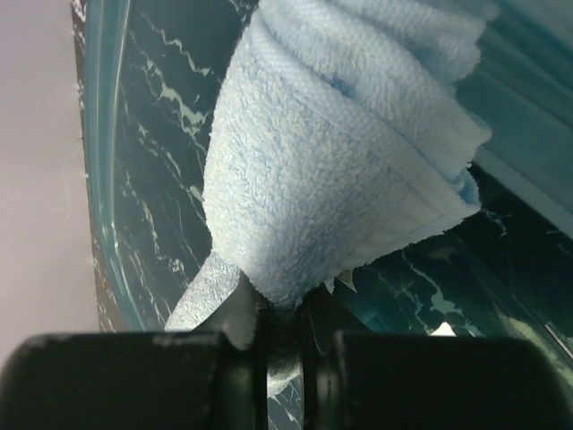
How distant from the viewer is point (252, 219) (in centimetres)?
9.8

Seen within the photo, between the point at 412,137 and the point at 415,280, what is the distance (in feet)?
0.278

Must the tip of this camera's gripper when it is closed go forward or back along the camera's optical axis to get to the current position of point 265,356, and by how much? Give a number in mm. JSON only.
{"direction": "back", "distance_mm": 53}

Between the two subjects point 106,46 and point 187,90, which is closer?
point 187,90

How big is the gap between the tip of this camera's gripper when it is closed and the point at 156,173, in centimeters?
22.3

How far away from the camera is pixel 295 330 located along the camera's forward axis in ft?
0.342

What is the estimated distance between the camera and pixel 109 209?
481 mm

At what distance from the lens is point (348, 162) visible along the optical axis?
0.084 m

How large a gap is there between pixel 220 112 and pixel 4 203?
1.792 feet

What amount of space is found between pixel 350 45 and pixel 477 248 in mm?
87

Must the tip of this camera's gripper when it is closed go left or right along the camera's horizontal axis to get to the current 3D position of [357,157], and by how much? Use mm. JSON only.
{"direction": "right", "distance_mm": 18}

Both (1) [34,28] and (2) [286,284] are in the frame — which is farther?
(1) [34,28]

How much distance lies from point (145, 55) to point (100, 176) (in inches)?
9.92

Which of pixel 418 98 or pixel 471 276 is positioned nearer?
pixel 418 98

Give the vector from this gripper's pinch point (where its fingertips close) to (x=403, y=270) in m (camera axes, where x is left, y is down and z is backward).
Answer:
(-0.051, 0.003, -0.004)

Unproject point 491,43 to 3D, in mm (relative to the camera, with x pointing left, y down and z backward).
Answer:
(-61, -53, -105)

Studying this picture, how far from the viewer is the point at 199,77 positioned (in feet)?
0.749

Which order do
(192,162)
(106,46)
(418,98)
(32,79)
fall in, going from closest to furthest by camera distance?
(418,98), (192,162), (106,46), (32,79)

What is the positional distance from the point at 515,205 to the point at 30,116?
1.713 ft

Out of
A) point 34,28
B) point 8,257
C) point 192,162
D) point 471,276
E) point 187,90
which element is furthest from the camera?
point 8,257

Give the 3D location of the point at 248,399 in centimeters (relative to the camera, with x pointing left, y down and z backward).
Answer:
(0.8, 3.3, -6.3)

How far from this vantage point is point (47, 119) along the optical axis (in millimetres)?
446

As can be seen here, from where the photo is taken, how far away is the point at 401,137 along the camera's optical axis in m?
0.082

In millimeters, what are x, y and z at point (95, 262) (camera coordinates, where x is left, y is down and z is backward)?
(379, 86, -677)

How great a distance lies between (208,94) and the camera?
0.740 feet

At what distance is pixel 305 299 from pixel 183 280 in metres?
0.278

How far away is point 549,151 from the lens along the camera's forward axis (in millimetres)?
103
